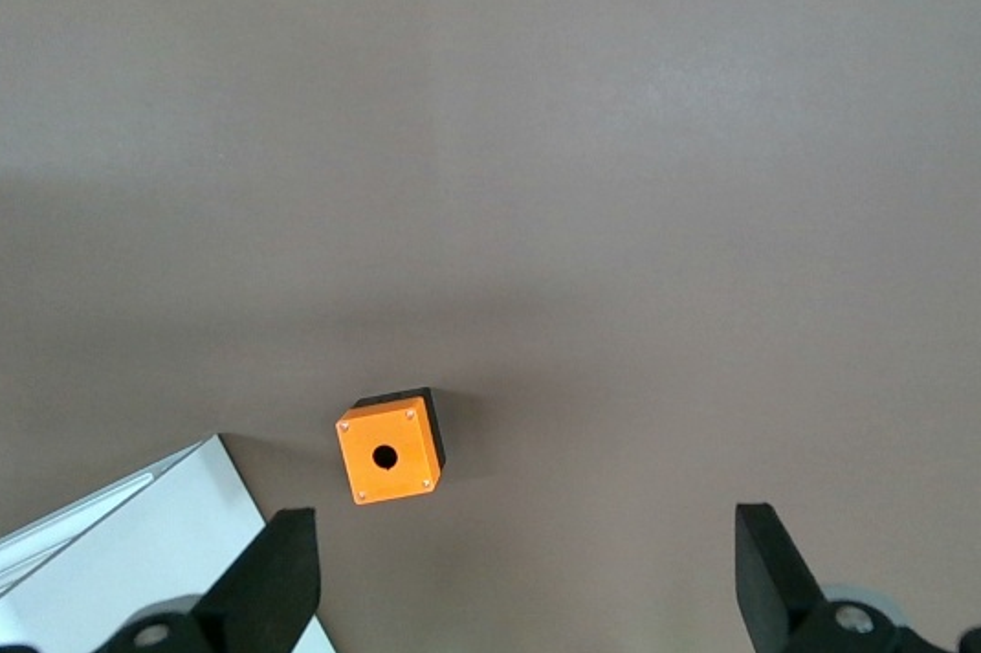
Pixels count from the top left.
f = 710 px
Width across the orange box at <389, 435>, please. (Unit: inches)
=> Probably around 3.3 inches.
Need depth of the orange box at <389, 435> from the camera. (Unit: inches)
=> Roughly 24.2 inches from the viewpoint.
